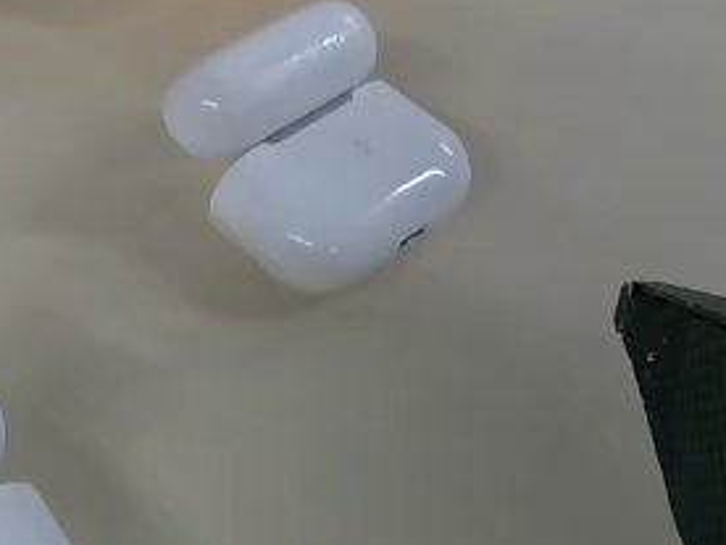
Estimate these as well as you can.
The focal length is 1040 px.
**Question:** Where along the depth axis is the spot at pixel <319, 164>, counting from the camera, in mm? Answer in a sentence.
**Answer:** The distance between the lens and the spot at pixel <319, 164> is 200 mm.

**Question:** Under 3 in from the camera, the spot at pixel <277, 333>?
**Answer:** no

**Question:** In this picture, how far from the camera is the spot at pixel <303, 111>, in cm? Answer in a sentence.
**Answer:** From the viewpoint of this photo, the spot at pixel <303, 111> is 21 cm away.

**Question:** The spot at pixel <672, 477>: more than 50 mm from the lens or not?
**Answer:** yes

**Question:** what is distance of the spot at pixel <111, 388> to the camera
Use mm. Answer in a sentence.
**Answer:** The spot at pixel <111, 388> lies at roughly 180 mm from the camera.

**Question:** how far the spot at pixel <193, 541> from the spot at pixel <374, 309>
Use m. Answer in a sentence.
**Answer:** The 3D distance between the spot at pixel <193, 541> and the spot at pixel <374, 309> comes to 0.06 m.

